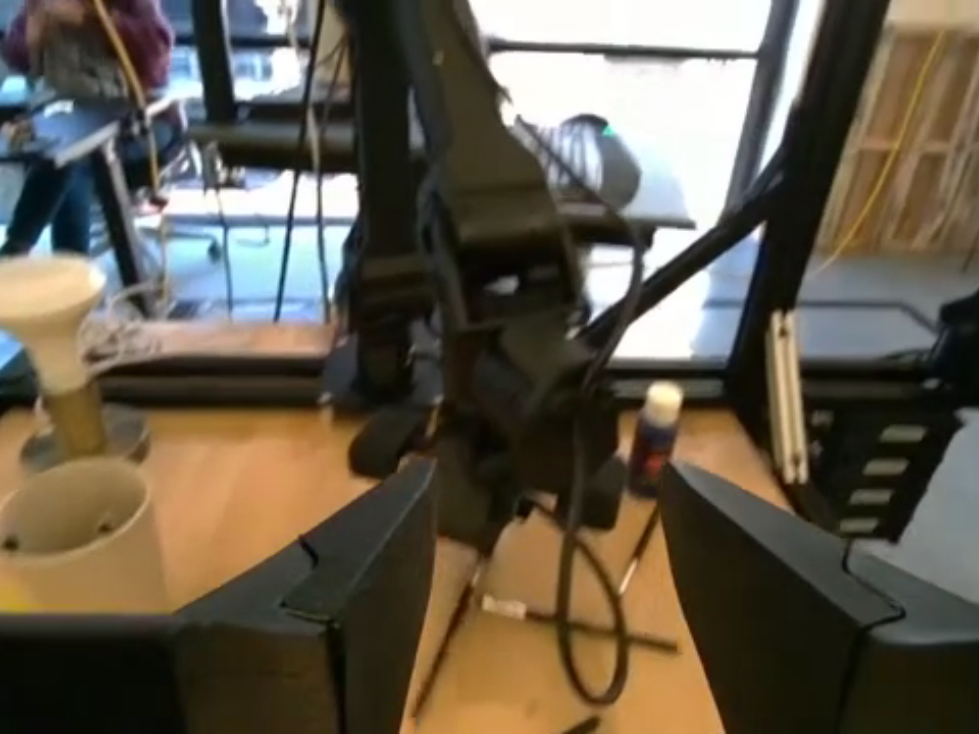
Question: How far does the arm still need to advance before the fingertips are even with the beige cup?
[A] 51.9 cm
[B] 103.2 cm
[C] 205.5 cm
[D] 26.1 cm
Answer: D

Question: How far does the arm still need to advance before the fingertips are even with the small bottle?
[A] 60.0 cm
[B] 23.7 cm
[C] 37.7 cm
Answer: C

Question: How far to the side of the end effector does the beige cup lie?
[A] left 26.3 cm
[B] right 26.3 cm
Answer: A

